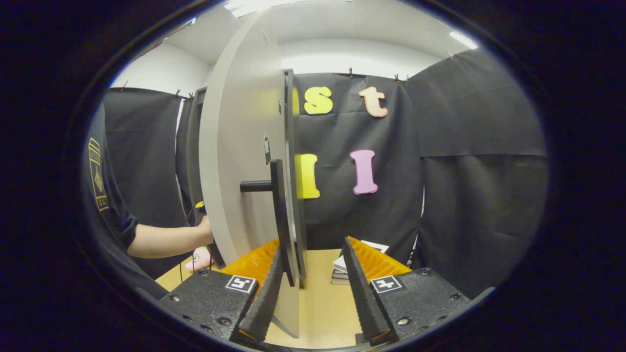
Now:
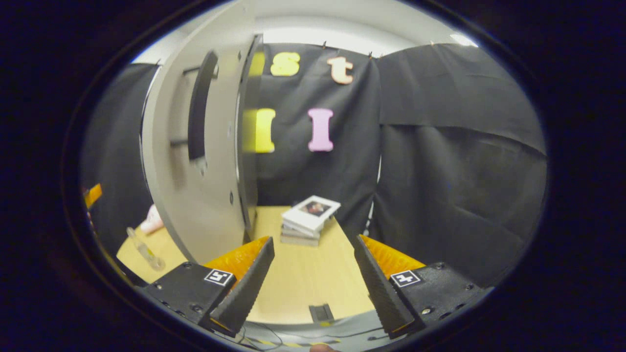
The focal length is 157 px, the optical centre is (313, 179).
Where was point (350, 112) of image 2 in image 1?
[390, 148]
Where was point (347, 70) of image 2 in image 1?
[380, 101]
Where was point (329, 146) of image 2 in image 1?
[374, 188]
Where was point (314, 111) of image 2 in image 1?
[356, 152]
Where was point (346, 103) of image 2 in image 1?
[385, 139]
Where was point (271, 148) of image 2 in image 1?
[316, 194]
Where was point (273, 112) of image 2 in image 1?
[314, 156]
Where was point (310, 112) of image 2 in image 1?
[352, 154]
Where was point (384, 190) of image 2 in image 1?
[428, 222]
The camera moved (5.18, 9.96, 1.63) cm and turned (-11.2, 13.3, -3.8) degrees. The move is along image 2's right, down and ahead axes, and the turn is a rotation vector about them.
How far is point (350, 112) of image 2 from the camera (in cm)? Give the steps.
Same point in image 1: (390, 148)
Lens distortion: too large to triangulate
Depth: about 80.9 cm
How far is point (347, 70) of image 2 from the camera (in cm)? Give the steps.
Same point in image 1: (380, 101)
Lens distortion: too large to triangulate
Depth: about 72.0 cm
